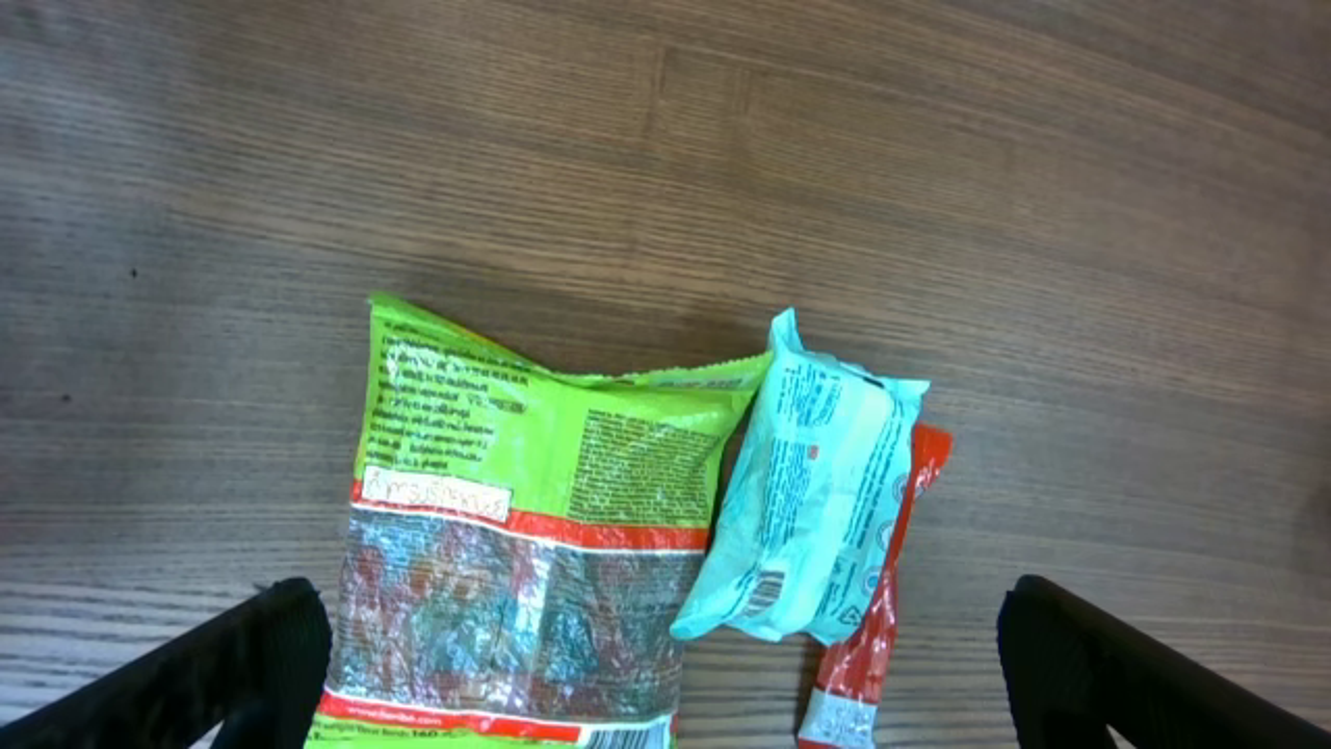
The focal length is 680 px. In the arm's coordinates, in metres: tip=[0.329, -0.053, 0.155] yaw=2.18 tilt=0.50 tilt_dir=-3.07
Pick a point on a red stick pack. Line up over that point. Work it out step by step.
Red stick pack: pixel (853, 673)
Where the gripper would land: (556, 461)
Gap right in the picture ~ 0.126 m
Gap up in the picture ~ -0.096 m
Picture right, in the arm's axes = (cos(yaw), sin(yaw)) = (cos(2.18), sin(2.18)) = (-0.572, 0.820)
Picture up, in the arm's axes = (-sin(yaw), cos(yaw)) = (-0.820, -0.572)
Move = gap right * picture right + gap up * picture up = 0.126 * (-0.572, 0.820) + (-0.096) * (-0.820, -0.572) = (0.007, 0.158) m
New position = tip + move = (0.329, -0.053) + (0.007, 0.158) = (0.336, 0.105) m
Length of the move = sqrt(0.007**2 + 0.158**2) = 0.158 m
Already lined up (within 0.02 m)? 0.158 >= 0.02, so no
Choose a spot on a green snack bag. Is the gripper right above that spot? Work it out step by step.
Green snack bag: pixel (533, 487)
Where the gripper would land: (556, 461)
Gap right in the picture ~ -0.008 m
Gap up in the picture ~ -0.009 m
Picture right, in the arm's axes = (cos(yaw), sin(yaw)) = (cos(2.18), sin(2.18)) = (-0.572, 0.820)
Picture up, in the arm's axes = (-sin(yaw), cos(yaw)) = (-0.820, -0.572)
Move = gap right * picture right + gap up * picture up = -0.008 * (-0.572, 0.820) + (-0.009) * (-0.820, -0.572) = (0.012, -0.001) m
New position = tip + move = (0.329, -0.053) + (0.012, -0.001) = (0.341, -0.054) m
Length of the move = sqrt(0.012**2 + (-0.001)**2) = 0.012 m
Lined up (within 0.02 m)? 0.012 < 0.02, so yes
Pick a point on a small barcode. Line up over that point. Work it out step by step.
Small barcode: pixel (764, 593)
Where the gripper would land: (556, 461)
Gap right in the picture ~ 0.074 m
Gap up in the picture ~ -0.051 m
Picture right, in the arm's axes = (cos(yaw), sin(yaw)) = (cos(2.18), sin(2.18)) = (-0.572, 0.820)
Picture up, in the arm's axes = (-sin(yaw), cos(yaw)) = (-0.820, -0.572)
Move = gap right * picture right + gap up * picture up = 0.074 * (-0.572, 0.820) + (-0.051) * (-0.820, -0.572) = (-0.001, 0.090) m
New position = tip + move = (0.329, -0.053) + (-0.001, 0.090) = (0.328, 0.037) m
Length of the move = sqrt((-0.001)**2 + 0.090**2) = 0.090 m
Already lined up (within 0.02 m)? 0.090 >= 0.02, so no
